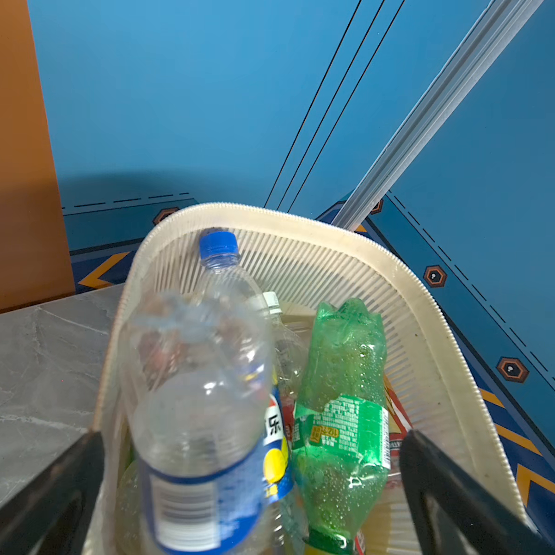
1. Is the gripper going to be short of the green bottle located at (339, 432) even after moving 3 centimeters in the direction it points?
Yes.
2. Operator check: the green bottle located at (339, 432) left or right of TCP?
right
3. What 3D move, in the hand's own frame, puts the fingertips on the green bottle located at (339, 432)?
Right 5.3 centimeters, then down 7.7 centimeters, then forward 6.5 centimeters.
